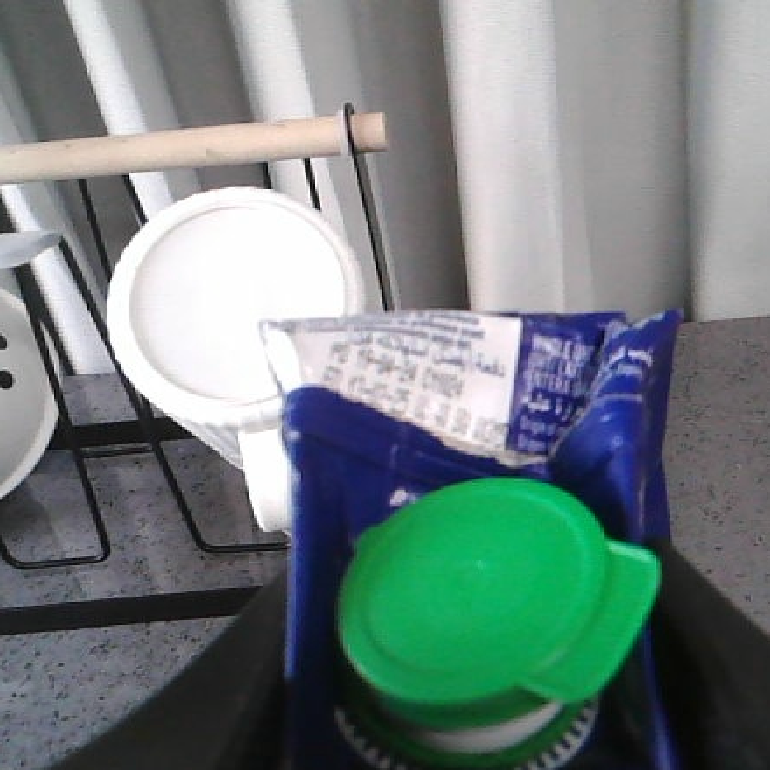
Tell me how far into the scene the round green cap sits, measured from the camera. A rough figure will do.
Looks like 9 cm.

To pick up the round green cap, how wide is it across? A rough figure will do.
My estimate is 3 cm.

